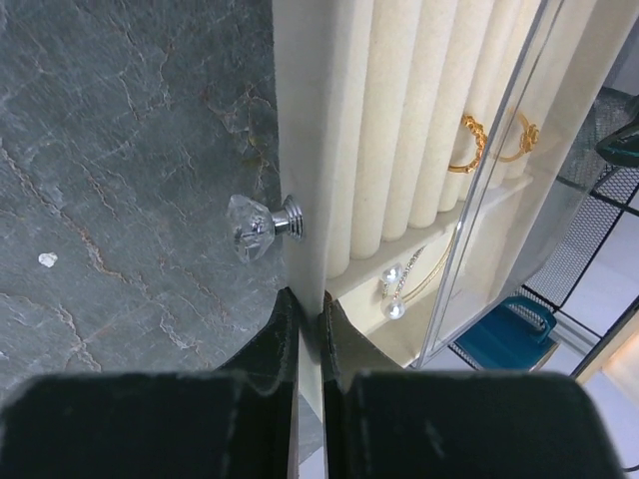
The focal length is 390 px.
In this photo, of the spot at [408, 197] and the spot at [499, 251], the more distant one is the spot at [499, 251].
From the lens, the spot at [96, 198] is about 159 mm away.
In this image, the depth of the spot at [592, 321] is roughly 502 mm.
Given the spot at [253, 184] and the spot at [113, 117], the farther one from the lens is the spot at [253, 184].
By my estimate, the spot at [401, 341] is 224 mm from the camera.
